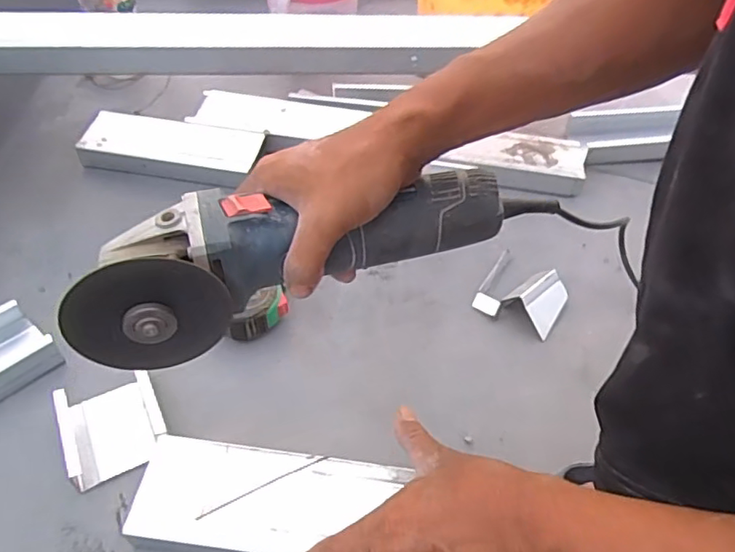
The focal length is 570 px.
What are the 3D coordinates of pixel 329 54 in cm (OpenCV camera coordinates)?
(-4.1, -23.4, 60.9)

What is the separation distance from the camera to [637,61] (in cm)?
34.0

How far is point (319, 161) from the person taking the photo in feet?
1.163

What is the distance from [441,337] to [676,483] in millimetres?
253

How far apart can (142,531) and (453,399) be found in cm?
27.4

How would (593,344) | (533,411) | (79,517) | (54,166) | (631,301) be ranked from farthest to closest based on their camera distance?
(54,166)
(631,301)
(593,344)
(533,411)
(79,517)

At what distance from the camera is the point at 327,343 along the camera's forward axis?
1.853ft

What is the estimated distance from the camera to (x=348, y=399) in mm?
517

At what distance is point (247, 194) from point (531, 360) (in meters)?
0.332

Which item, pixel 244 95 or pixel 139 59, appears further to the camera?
pixel 244 95

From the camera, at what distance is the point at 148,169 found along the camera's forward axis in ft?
2.323

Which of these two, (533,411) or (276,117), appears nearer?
(533,411)

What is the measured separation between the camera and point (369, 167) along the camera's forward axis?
34.3cm

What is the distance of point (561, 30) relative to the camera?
1.082 ft

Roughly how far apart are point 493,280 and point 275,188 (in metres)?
0.330

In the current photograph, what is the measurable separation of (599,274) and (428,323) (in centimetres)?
22.0

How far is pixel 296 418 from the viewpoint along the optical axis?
1.616 ft

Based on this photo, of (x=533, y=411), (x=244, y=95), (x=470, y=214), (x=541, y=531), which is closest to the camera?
(x=541, y=531)

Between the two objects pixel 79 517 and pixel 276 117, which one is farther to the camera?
pixel 276 117

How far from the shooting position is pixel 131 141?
28.13 inches

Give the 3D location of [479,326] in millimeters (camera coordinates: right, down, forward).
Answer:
(115, 52, 589)

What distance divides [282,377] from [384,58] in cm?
35.2

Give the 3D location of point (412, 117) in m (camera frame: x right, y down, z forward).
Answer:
(0.027, -0.094, 0.342)
